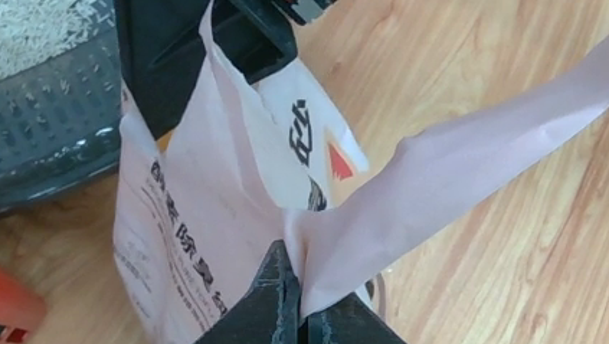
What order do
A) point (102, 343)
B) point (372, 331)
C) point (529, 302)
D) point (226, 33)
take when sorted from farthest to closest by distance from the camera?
point (529, 302) > point (102, 343) > point (226, 33) > point (372, 331)

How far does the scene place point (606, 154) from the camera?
1.468ft

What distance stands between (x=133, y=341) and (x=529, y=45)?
0.350m

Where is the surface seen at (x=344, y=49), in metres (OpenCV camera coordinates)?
(0.029, -0.088, 0.452)

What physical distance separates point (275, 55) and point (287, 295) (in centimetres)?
11.9

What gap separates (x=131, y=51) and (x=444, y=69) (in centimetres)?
29.0

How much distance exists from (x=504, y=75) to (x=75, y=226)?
31.9 cm

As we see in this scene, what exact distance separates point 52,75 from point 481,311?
305 mm

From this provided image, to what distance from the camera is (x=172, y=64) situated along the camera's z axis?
0.219 metres

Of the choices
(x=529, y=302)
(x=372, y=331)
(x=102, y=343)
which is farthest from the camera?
(x=529, y=302)

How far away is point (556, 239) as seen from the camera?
1.401ft

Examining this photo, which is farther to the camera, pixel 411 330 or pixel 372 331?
pixel 411 330

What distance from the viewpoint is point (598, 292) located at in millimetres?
419

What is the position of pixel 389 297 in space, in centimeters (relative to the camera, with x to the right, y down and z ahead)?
(5.6, 8.2, 40.7)

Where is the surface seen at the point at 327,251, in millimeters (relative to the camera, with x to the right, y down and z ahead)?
(4, 14, 111)

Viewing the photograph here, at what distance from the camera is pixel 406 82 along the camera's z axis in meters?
0.450

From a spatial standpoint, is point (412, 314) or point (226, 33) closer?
point (226, 33)

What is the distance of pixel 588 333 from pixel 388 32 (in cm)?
25.1

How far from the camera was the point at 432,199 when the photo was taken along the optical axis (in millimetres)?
109

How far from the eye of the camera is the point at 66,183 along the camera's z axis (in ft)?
1.128

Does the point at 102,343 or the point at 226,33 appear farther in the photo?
the point at 102,343

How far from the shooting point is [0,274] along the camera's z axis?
0.290 meters

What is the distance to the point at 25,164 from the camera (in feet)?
1.105
